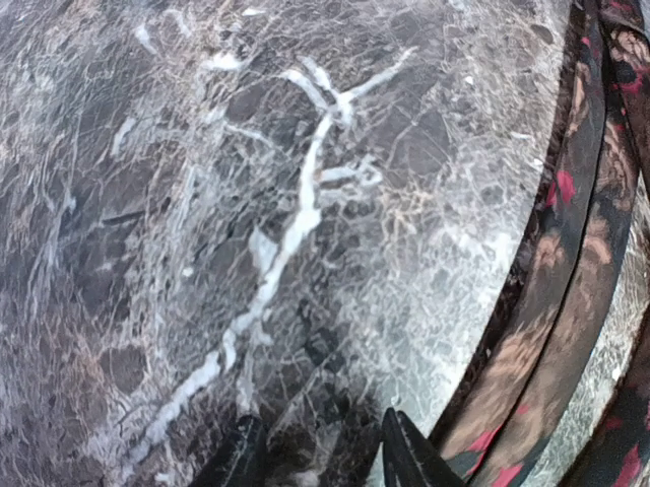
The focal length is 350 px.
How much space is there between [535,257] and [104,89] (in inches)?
7.07

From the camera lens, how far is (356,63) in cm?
12.2

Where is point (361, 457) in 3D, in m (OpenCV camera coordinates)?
(0.014, 0.068, 0.096)

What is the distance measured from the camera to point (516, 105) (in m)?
0.126

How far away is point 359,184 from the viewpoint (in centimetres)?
11.2

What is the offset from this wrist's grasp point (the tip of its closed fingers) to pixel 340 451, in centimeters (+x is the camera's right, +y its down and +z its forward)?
(0.5, 1.1, 0.4)

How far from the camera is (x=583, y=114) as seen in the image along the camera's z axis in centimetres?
12.7

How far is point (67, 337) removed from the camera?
0.310ft

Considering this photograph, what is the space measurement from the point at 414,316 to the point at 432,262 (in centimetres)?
1.8

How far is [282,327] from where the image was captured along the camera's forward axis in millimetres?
102

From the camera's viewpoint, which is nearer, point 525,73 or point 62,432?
point 62,432

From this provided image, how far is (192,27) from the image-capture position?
120 mm

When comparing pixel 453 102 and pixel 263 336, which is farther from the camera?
pixel 453 102

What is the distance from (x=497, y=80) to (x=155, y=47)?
0.480ft

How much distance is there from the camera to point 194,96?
11.4 centimetres

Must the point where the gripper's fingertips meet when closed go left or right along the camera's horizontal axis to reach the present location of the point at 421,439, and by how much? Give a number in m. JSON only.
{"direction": "right", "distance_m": 0.023}

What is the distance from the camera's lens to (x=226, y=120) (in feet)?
0.370

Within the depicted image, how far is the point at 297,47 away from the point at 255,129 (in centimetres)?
4.1

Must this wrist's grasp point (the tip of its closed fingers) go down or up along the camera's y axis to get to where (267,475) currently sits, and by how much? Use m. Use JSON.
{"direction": "down", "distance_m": 0.019}

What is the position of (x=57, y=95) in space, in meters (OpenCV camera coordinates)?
(-0.110, -0.063, 0.110)

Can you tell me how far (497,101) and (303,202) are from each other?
9.5 cm

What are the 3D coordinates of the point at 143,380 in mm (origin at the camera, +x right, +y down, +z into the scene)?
(-54, 43, 95)

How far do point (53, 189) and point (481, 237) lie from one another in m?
0.157

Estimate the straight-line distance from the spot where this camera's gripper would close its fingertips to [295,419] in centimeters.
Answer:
1.0
